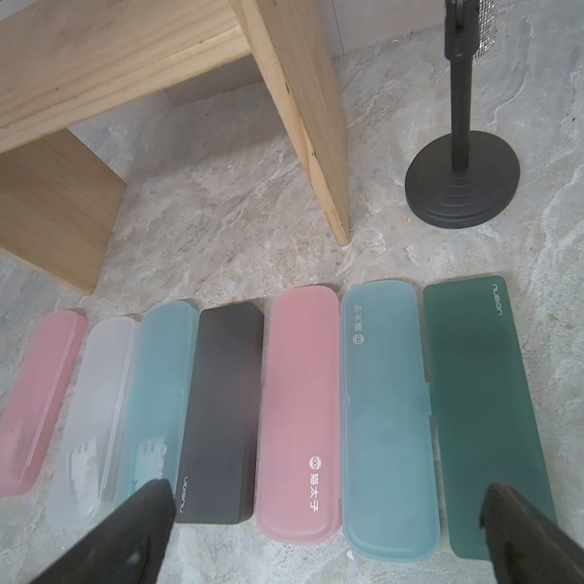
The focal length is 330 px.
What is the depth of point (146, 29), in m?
0.224
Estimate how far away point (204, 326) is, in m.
0.368
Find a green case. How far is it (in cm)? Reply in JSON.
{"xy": [481, 400], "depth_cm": 25.7}
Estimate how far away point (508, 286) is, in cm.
30.4
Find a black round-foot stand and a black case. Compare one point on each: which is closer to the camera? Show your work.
Black round-foot stand: pixel (462, 179), depth ≈ 33.5 cm
Black case: pixel (215, 489), depth ≈ 29.8 cm
Comparison: 29.8 < 33.5
Closer: black case
